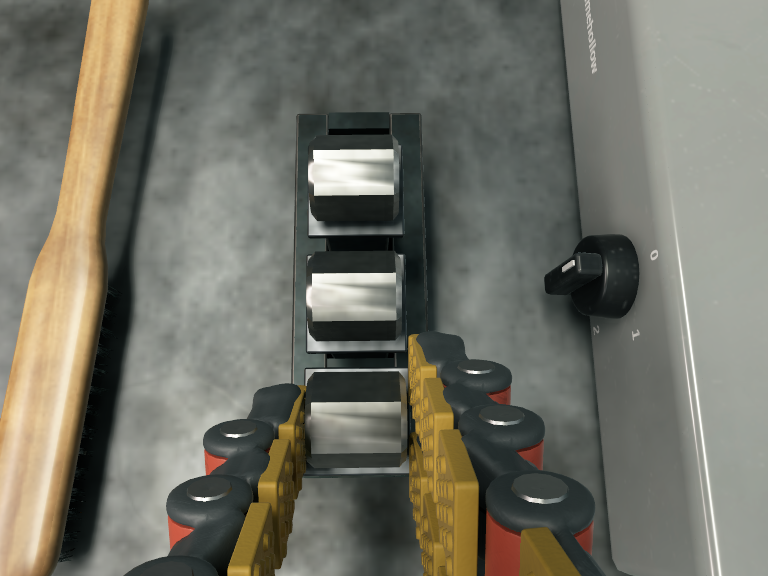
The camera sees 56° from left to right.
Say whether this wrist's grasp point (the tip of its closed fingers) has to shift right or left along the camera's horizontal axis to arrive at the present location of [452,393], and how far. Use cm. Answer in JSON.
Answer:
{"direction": "right", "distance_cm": 1.9}

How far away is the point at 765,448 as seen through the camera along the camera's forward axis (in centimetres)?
24.0

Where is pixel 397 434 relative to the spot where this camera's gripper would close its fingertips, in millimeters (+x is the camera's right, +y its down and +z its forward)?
(9, -3, 4)

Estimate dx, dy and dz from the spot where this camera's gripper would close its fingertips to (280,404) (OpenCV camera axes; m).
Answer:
(-0.018, -0.010, 0.002)

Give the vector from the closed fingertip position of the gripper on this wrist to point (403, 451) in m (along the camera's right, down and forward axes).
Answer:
(0.010, 0.001, 0.005)

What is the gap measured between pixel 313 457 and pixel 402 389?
0.026m

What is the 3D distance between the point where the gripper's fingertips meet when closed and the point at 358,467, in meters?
0.016

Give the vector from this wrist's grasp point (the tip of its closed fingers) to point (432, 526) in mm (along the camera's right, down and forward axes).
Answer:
(15, 9, -24)

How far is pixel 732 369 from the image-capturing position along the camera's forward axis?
247 mm

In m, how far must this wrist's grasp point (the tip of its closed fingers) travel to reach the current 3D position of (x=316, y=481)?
0.152

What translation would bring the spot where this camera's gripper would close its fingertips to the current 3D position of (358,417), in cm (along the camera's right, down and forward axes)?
(0.0, -0.7, 0.4)

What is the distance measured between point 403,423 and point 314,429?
21mm

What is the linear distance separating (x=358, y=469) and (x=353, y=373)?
27 mm

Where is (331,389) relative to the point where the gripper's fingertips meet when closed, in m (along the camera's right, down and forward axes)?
(-0.007, -0.013, 0.008)

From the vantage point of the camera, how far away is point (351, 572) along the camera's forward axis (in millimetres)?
298

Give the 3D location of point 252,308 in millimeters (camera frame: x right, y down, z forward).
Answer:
(-60, 9, 327)

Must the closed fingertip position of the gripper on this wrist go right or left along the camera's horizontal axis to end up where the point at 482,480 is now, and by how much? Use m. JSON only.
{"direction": "right", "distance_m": 0.021}

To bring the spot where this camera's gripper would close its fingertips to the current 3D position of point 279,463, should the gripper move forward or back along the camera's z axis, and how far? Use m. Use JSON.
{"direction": "back", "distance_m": 0.025}

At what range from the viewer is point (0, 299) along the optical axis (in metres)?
0.327

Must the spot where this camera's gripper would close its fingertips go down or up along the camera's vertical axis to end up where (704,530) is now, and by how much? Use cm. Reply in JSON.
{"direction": "down", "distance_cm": 4.1}
